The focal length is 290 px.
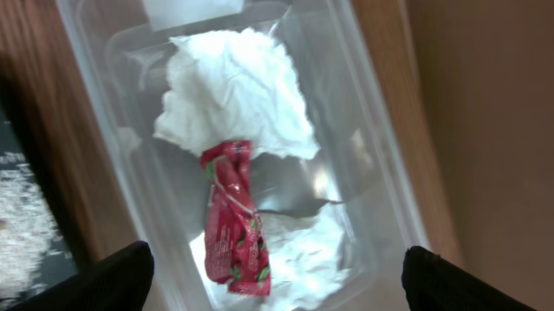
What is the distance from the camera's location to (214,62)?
27.5cm

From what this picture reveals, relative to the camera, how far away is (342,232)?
29.6cm

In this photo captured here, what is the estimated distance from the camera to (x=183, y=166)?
10.75 inches

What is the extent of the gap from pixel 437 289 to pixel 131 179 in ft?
0.84

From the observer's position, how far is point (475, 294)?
2.47 inches

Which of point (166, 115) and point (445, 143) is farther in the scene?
point (445, 143)

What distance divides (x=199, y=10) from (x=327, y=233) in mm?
244

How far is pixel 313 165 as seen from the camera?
0.31m

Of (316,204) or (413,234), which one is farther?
(413,234)

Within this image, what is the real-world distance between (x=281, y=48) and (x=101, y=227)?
9.57 inches

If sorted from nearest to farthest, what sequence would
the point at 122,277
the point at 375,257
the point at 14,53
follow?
the point at 122,277 < the point at 14,53 < the point at 375,257

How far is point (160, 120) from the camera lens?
0.875 feet

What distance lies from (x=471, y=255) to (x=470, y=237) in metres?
0.03

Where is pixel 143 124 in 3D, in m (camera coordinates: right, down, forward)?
(-0.123, -0.029, 0.265)

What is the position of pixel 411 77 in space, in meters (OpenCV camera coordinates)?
(0.166, -0.097, 0.351)

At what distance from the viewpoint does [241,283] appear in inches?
9.12

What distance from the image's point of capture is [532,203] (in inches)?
10.26

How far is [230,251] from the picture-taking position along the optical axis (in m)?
0.24

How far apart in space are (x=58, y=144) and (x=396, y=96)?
353mm

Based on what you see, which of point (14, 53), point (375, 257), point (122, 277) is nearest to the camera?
point (122, 277)

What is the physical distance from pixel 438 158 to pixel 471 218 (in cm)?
7.9

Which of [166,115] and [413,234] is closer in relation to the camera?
[166,115]

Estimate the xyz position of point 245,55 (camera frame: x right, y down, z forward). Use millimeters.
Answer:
(-30, -97, 278)
